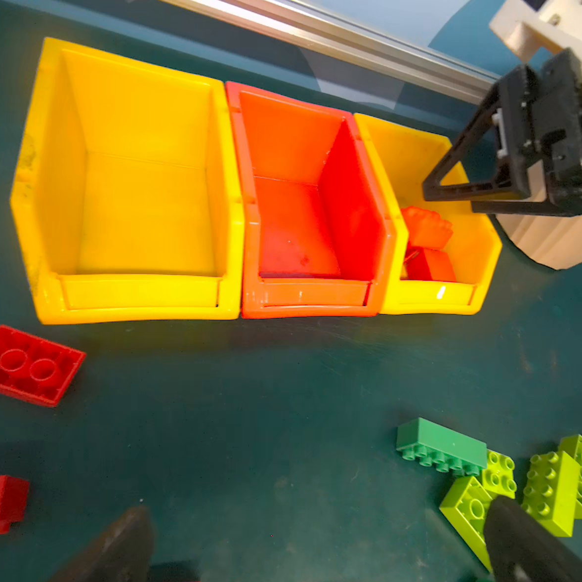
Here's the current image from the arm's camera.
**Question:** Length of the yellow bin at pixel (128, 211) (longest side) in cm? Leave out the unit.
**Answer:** 18.6

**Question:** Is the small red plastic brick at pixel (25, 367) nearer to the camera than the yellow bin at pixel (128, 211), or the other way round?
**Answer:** small red plastic brick

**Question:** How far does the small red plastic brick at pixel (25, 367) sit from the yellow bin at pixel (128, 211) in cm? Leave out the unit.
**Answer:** 13.4

